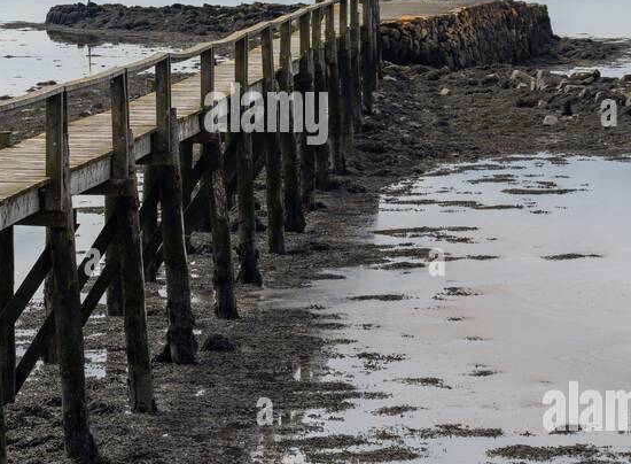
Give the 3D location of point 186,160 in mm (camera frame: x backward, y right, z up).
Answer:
(-20235, -1428, 793)

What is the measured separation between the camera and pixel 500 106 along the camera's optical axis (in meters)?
34.4

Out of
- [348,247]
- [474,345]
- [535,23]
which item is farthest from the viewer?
[535,23]

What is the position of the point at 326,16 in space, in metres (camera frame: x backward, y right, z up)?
(-26.73, 0.16, 3.15)

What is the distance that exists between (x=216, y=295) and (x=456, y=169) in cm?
1073

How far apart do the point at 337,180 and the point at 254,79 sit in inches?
176

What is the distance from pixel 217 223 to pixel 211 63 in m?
1.57

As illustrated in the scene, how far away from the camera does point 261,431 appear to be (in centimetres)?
1359

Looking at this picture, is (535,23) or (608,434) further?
(535,23)

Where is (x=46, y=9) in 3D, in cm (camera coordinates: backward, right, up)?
(-7725, -1142, 942)

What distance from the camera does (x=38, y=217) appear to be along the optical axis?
12.9m

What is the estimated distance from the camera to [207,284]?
19.2 meters

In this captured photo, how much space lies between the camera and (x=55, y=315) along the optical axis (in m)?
12.9

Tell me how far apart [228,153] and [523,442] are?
295 inches

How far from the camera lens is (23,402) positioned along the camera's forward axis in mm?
14484

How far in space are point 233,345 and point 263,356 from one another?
1.31 feet

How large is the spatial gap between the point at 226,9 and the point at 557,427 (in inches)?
1753

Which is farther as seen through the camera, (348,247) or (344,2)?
(344,2)

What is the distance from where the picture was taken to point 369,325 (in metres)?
17.2

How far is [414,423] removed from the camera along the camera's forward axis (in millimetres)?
13802

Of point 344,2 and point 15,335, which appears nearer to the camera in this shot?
point 15,335

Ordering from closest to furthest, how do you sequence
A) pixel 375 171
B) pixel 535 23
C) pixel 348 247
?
pixel 348 247 → pixel 375 171 → pixel 535 23

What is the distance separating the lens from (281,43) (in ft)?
75.7
